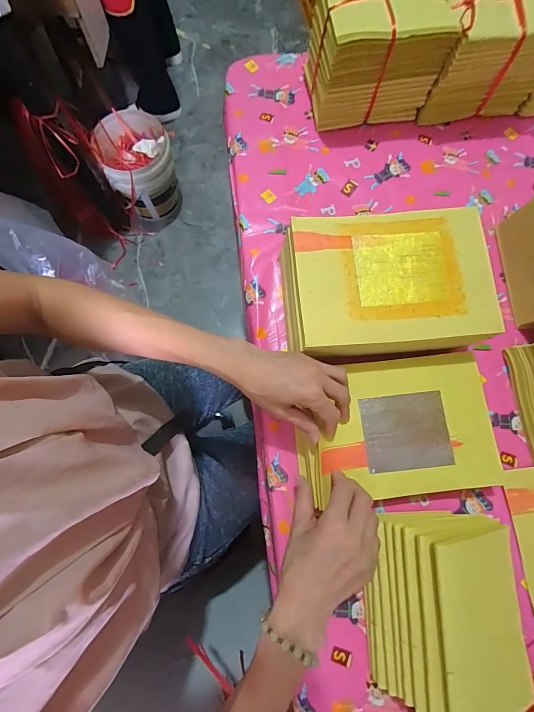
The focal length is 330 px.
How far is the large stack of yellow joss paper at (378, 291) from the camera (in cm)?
42.9
